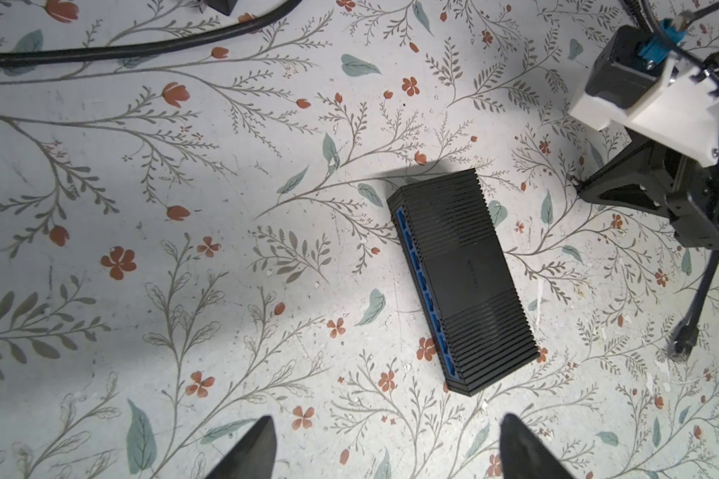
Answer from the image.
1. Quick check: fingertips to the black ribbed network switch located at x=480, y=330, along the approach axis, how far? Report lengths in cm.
roughly 10.9 cm
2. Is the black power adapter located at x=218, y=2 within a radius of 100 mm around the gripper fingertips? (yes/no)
no
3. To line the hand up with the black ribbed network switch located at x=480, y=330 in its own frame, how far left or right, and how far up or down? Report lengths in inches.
right by 2.6 in; down by 2.0 in
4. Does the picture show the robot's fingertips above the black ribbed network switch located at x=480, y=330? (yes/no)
no
